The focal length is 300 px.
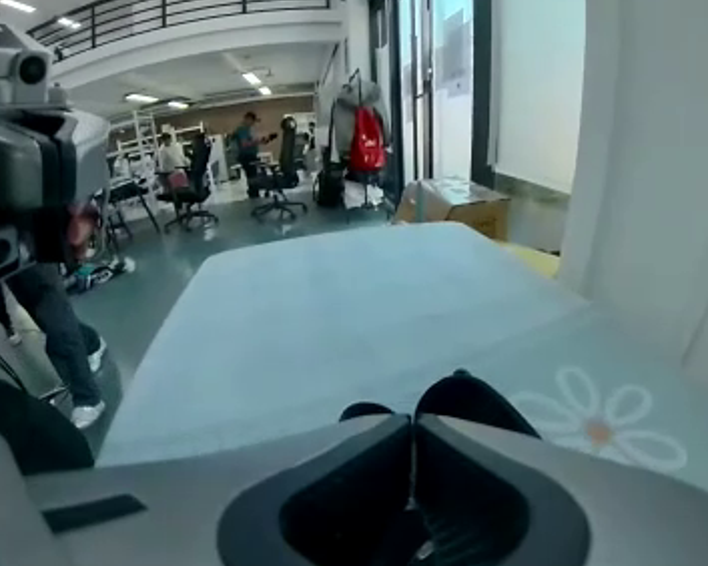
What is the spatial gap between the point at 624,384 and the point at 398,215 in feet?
4.254

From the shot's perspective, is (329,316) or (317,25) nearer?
(329,316)

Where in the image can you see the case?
(468, 400)

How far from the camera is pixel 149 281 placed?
240.5 cm

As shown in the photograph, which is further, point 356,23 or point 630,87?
point 356,23

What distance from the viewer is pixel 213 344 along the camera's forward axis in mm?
371

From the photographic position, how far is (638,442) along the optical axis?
6.42 inches

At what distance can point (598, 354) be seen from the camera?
25.6 centimetres

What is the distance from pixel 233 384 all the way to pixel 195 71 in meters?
5.451

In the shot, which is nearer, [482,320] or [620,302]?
[482,320]

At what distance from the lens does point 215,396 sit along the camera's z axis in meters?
0.294

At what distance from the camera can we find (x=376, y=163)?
2.652 m

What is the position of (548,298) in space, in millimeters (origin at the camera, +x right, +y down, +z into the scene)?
(271, 24, 366)

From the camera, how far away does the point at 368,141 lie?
8.526 ft

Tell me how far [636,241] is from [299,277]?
0.652 meters

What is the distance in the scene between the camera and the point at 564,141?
902 mm

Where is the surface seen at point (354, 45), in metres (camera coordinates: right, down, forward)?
(-0.121, -2.851, 3.086)

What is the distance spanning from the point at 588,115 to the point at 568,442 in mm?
648
